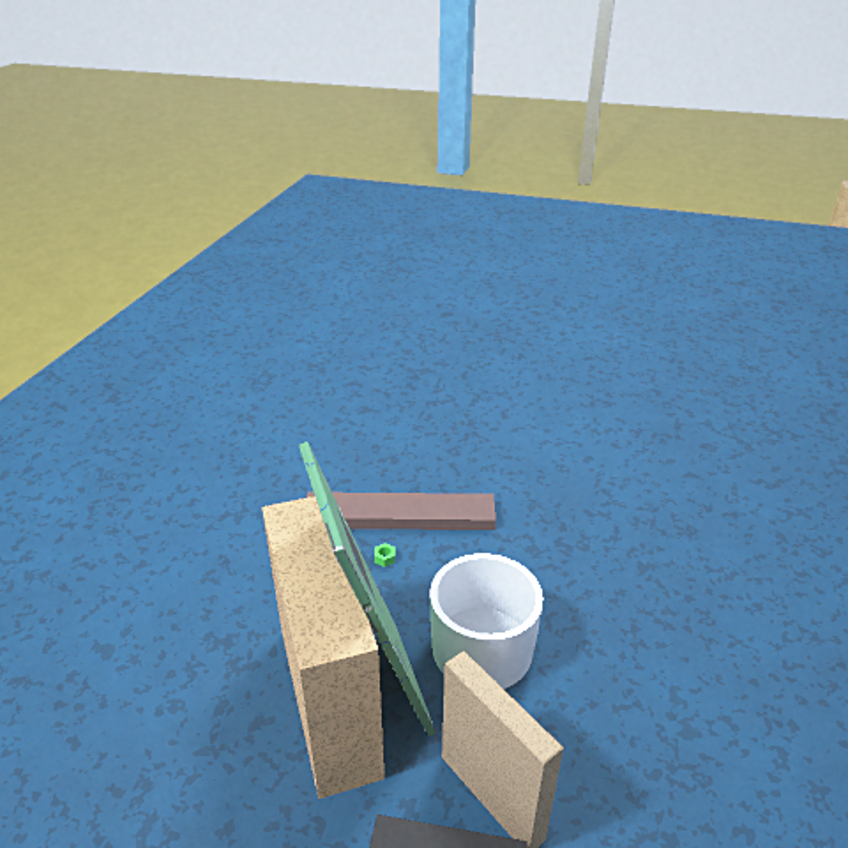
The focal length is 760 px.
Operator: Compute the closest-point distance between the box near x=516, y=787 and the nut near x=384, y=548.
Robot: 16.2 cm.
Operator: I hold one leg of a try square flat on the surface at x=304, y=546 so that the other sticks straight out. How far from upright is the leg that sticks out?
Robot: 0 deg.
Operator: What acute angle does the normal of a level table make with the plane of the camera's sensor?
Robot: 36 deg.
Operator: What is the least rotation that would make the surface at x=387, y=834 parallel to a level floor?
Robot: 0 deg.
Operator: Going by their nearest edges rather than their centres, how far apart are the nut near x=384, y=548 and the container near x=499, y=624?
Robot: 6.9 cm.
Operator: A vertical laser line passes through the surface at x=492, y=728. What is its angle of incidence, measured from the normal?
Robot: 90 deg.
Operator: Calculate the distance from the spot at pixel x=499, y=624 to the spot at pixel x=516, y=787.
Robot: 15.4 cm.
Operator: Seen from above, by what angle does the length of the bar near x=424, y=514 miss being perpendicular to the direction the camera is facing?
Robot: 1 deg.
